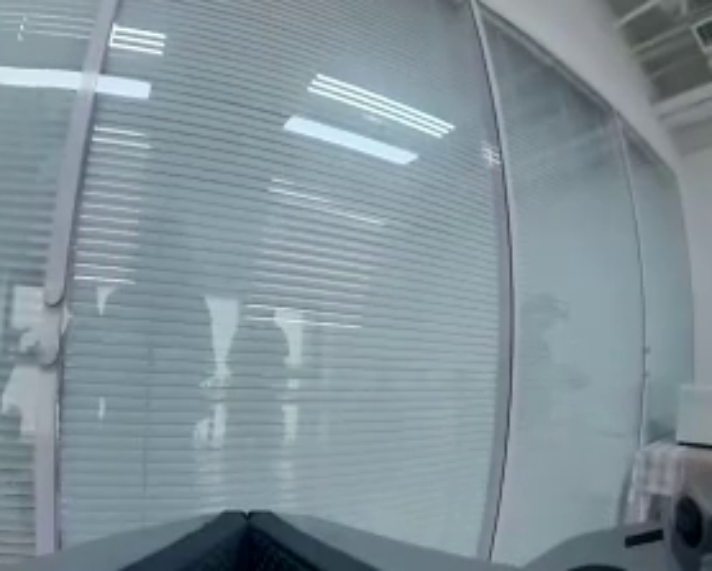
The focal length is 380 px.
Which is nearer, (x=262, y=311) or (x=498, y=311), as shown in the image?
(x=262, y=311)

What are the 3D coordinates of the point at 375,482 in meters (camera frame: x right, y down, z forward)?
(0.057, 0.425, 0.794)

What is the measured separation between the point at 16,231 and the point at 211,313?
36.5cm

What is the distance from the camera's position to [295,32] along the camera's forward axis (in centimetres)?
85.2

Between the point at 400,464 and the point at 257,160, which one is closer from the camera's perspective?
the point at 257,160

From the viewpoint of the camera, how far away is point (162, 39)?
662mm

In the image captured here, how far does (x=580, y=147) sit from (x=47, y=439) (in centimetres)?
196.7

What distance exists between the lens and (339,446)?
29.62 inches

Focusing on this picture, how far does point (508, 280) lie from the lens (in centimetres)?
111.1

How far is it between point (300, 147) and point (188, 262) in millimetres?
353

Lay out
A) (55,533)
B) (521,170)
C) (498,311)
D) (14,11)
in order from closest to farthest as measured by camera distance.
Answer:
1. (55,533)
2. (14,11)
3. (498,311)
4. (521,170)

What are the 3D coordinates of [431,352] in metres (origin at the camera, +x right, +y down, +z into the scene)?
(0.180, 0.154, 0.925)

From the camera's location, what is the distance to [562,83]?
1.602 m

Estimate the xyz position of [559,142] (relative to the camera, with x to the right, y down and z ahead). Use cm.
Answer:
(78.8, -54.2, 145.0)

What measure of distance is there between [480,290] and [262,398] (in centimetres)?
65.4

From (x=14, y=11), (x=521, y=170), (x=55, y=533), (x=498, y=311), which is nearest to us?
(x=55, y=533)

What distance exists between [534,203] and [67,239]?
1280mm

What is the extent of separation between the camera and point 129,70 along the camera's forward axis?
614 mm

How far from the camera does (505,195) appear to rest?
1.156m

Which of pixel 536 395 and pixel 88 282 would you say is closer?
pixel 88 282

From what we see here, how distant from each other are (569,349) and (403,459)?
2.506 feet

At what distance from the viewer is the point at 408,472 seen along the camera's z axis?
0.850m

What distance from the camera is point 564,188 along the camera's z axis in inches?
55.18
